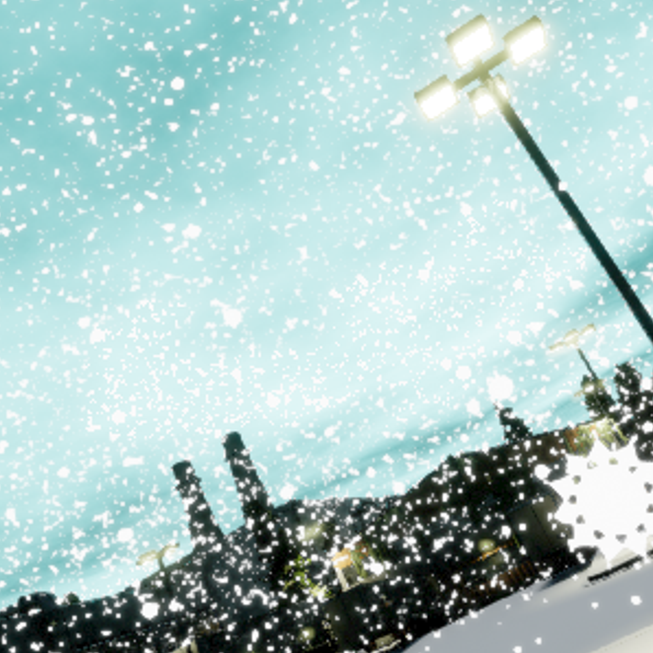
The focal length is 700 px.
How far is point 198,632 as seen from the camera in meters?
51.4

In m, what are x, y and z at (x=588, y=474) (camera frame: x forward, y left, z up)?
(0.88, -0.34, -0.19)

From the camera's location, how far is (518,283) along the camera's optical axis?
1021 centimetres

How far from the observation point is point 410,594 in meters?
46.3

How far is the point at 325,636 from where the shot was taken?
164 feet

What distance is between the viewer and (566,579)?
116 feet

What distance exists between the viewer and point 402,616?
42.9 m

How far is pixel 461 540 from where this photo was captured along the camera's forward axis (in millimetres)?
52710

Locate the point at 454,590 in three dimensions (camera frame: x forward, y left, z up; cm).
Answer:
(5111, -956, -1933)

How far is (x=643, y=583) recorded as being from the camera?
21.4 m

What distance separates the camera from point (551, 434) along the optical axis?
51936 mm
